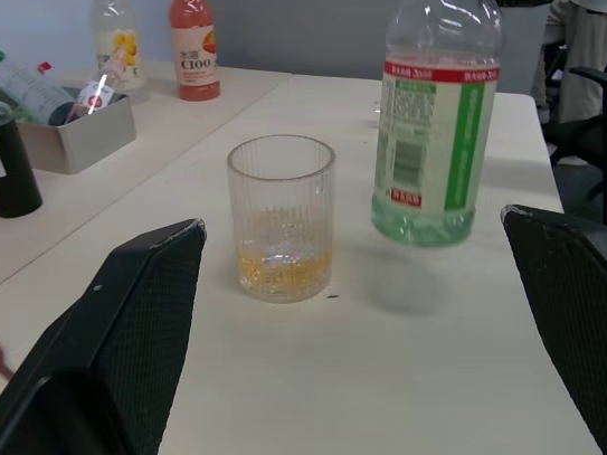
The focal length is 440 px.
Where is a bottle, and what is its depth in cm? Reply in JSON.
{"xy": [444, 35], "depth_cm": 21.7}
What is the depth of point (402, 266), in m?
0.326
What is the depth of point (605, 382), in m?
0.067
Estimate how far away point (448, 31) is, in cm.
21.6
